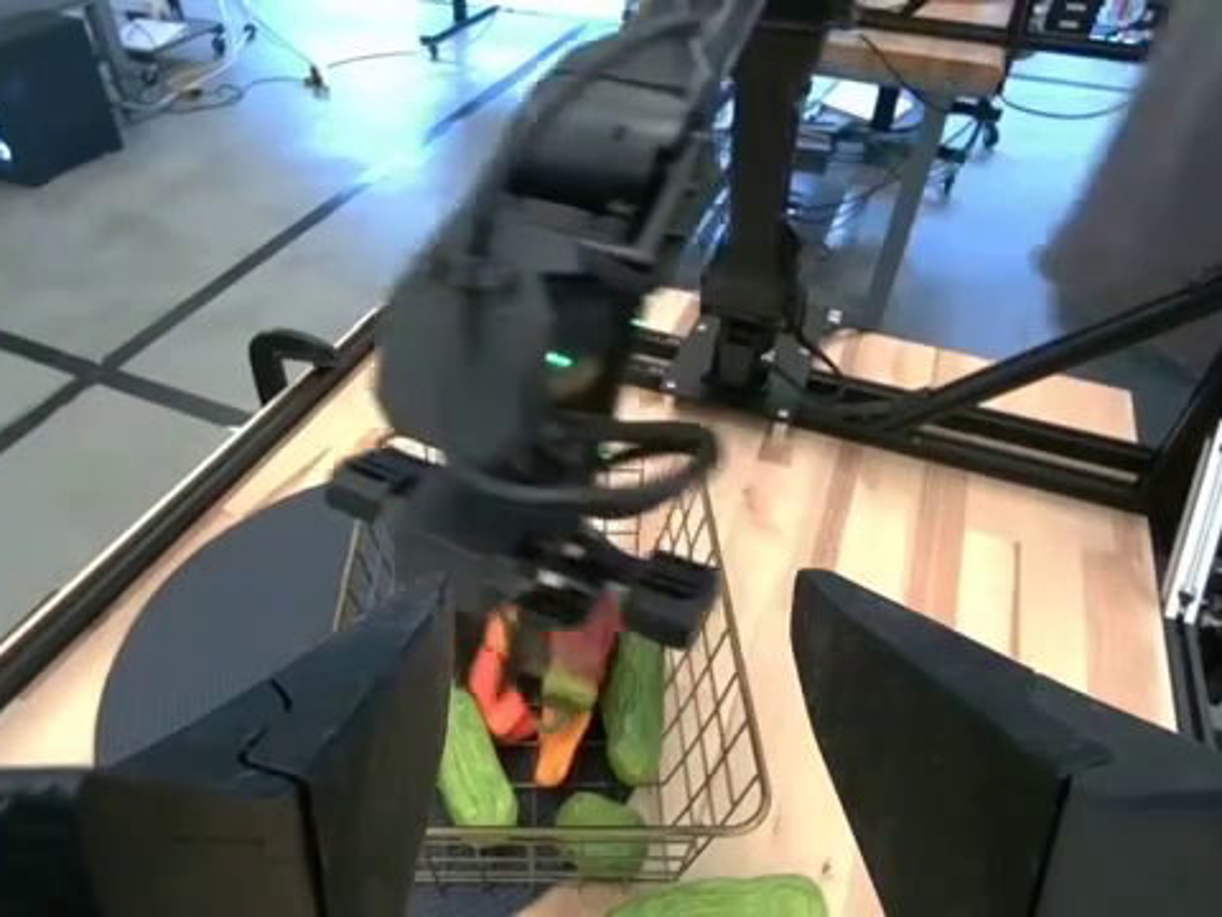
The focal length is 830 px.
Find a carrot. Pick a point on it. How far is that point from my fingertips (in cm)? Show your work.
Where the fingertips would meet: pixel (621, 612), depth ≈ 11.0 cm
Carrot: pixel (556, 742), depth ≈ 49.4 cm
Forward = object depth - fingertip depth = 49.4 - 11.0 = 38.4 cm
Right of the fingertips ≈ -0.3 cm
Down from the fingertips ≈ 14.6 cm
Total distance = √(forward² + right² + down²) = √(38.4² + (-0.3)² + 14.6²) = 41.1 cm
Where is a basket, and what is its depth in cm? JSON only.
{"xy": [703, 803], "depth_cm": 50.7}
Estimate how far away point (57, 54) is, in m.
3.054
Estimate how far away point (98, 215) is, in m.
2.957
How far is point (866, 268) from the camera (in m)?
2.674
